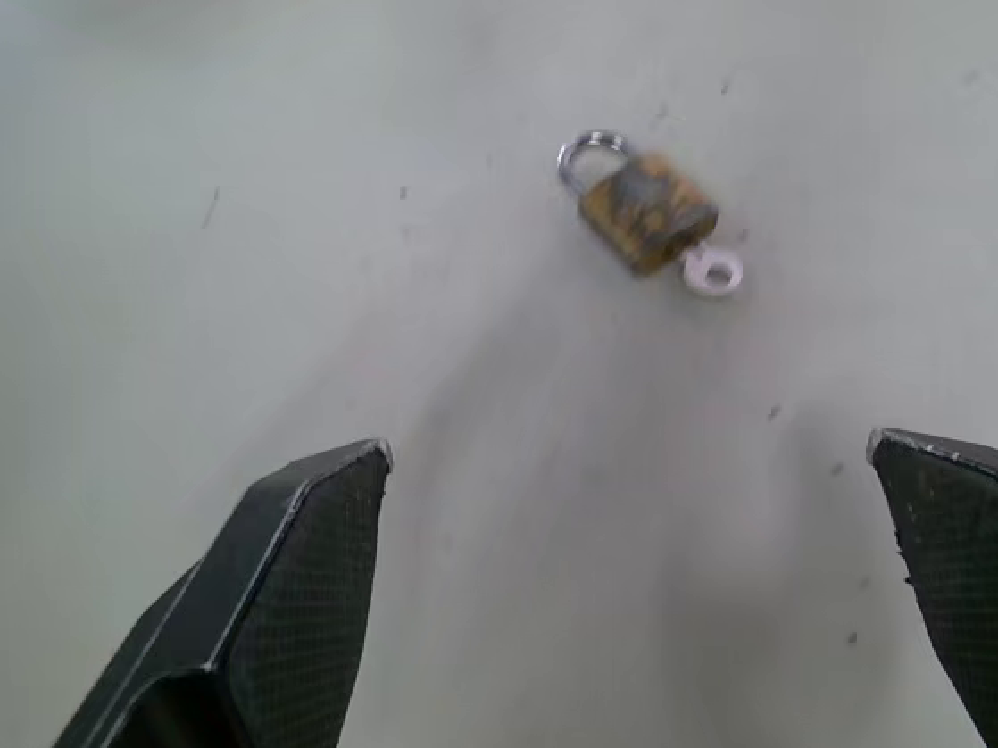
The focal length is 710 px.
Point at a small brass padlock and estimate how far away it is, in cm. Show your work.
Position in the image: (647, 213)
Edges: (593, 231), (668, 162)
Apparent span = sqrt((668 - 593)**2 + (231 - 162)**2) = 102 px
Actual span ~ 2.3 cm
Distance from the camera = focal length * actual span / apparent span = 710 * 2.3 / 102 = 16.0 cm
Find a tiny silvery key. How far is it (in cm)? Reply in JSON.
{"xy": [713, 272], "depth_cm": 14.8}
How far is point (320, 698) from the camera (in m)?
0.073
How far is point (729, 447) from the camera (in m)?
0.131
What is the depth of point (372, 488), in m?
0.094
